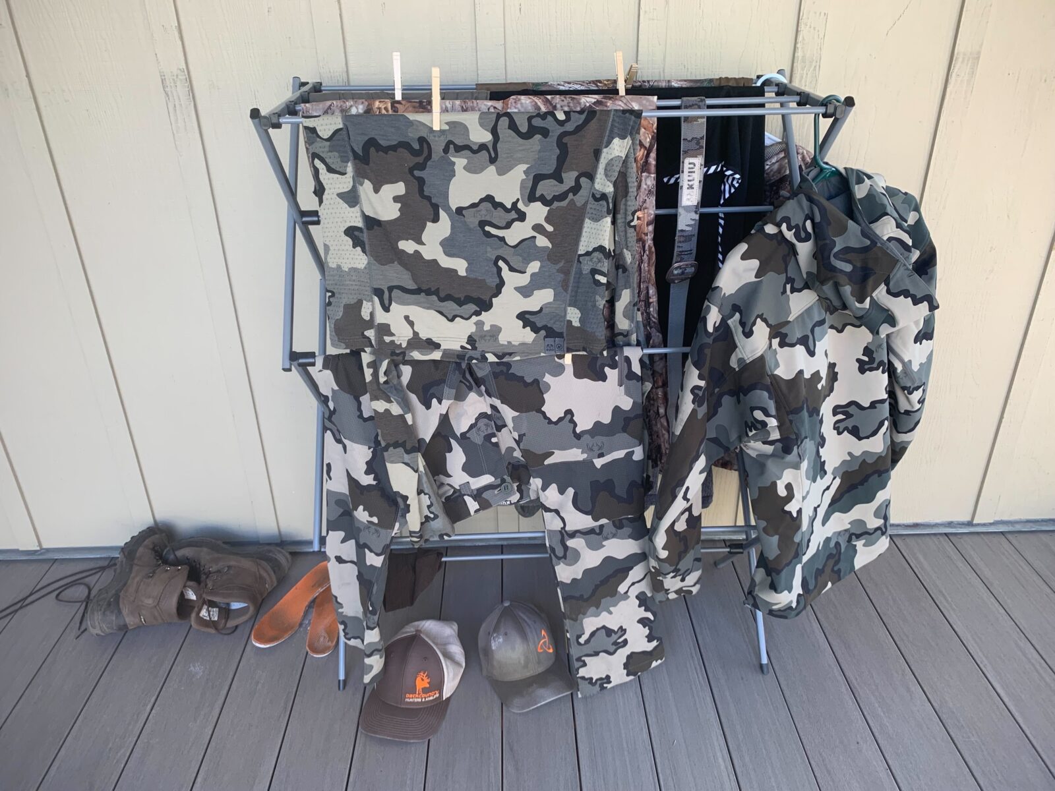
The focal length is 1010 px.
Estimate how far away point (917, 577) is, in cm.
220.2
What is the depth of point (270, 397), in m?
2.175
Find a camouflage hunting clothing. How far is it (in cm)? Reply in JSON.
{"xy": [807, 387], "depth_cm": 167.5}
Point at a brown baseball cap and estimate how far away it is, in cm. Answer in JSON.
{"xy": [415, 683], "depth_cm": 190.4}
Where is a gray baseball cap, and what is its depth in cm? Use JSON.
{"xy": [522, 657], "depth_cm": 195.2}
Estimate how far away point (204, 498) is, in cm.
228.6
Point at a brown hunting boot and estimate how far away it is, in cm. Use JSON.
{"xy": [228, 579], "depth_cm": 214.4}
